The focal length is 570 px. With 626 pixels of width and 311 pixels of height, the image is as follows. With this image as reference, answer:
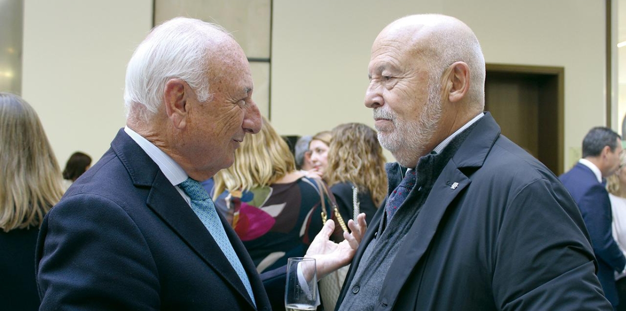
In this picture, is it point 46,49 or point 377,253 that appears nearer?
point 377,253

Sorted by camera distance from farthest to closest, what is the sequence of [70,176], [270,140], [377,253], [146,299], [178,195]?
[70,176] > [270,140] > [377,253] > [178,195] > [146,299]

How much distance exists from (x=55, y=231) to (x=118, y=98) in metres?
5.45

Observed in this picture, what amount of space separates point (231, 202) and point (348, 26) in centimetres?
426

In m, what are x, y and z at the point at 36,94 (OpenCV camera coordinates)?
(-3.01, -0.67, 6.21)

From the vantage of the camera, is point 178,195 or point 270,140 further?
point 270,140

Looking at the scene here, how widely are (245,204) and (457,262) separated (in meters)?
1.55

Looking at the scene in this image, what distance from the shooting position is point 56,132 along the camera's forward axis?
20.5ft

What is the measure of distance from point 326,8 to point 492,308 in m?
5.64

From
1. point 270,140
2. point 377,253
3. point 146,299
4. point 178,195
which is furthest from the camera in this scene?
point 270,140

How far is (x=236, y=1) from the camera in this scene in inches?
257

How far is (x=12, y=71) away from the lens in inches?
247

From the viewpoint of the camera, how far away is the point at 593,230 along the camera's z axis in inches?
146

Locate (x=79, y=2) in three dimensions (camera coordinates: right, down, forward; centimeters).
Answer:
(-258, -169, 628)

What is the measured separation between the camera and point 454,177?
1.50 metres

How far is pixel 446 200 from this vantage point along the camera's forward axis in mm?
1456

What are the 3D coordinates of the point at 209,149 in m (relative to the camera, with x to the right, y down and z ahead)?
(-0.27, -0.02, 1.50)

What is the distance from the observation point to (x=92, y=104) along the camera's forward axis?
20.6 feet

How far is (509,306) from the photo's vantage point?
1.25 metres

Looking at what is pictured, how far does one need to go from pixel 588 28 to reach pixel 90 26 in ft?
18.9

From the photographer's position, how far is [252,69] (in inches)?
256

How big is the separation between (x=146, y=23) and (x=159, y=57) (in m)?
5.31
